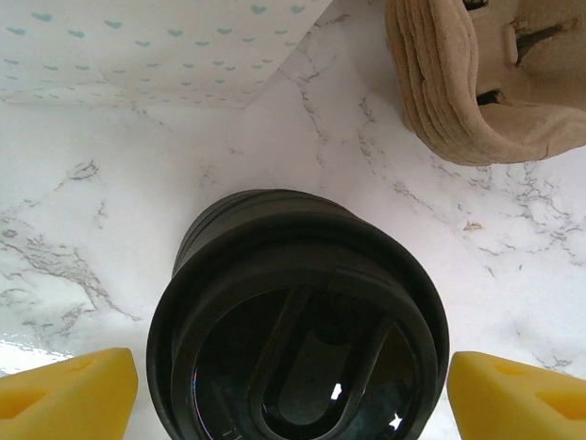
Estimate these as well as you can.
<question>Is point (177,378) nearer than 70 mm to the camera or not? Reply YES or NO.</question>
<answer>NO</answer>
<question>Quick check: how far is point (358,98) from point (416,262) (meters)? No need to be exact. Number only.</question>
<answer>0.13</answer>
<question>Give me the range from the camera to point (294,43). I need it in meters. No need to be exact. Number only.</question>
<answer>0.10</answer>
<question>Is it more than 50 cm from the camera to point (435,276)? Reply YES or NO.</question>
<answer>NO</answer>
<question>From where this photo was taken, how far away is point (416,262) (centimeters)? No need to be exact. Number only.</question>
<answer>11</answer>
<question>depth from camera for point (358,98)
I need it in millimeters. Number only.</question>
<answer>210</answer>
